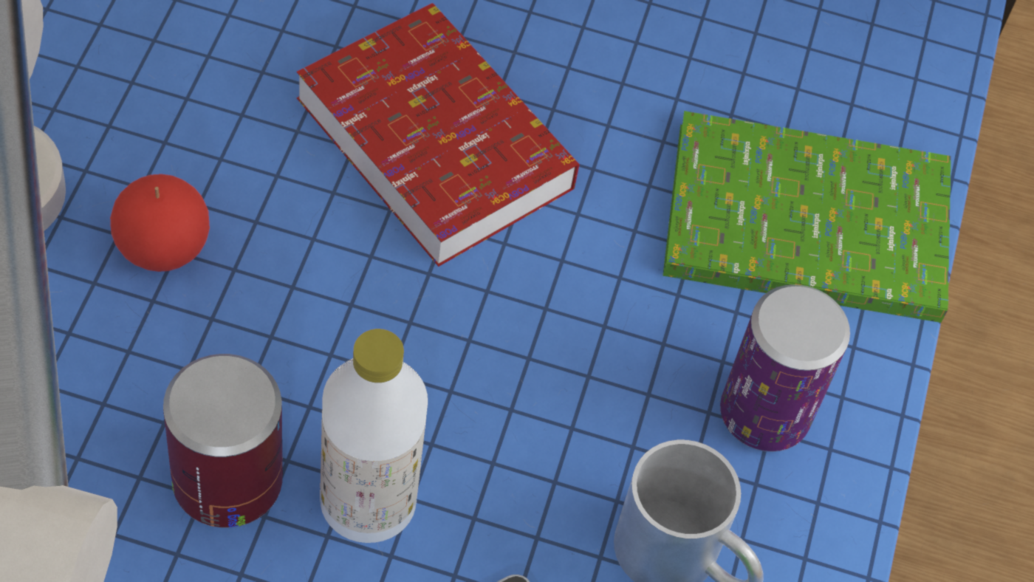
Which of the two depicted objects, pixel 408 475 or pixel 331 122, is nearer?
pixel 408 475

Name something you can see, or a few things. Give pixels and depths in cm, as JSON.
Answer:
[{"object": "can", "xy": [224, 439], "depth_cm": 121.5}, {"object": "mug", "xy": [685, 505], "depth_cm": 134.0}]

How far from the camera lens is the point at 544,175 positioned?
56.89 inches

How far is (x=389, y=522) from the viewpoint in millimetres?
1289

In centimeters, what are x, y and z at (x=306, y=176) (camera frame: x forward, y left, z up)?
(146.4, 15.8, 8.5)

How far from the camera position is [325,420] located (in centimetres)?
120.8

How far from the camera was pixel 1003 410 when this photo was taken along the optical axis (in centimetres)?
217.8

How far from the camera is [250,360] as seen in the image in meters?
1.251

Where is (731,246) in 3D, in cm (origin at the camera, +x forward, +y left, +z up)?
(144.4, -15.8, 3.3)

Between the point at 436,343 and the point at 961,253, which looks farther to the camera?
the point at 961,253

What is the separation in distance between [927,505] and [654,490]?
0.857 m

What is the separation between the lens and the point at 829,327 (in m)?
1.289

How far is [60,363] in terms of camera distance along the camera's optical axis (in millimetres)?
1358

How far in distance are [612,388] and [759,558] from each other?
161 mm

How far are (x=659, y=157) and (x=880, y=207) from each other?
0.564 ft

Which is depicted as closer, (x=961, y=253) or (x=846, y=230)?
(x=846, y=230)

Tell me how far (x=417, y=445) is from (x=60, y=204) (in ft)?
1.204

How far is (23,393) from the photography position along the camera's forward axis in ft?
3.346
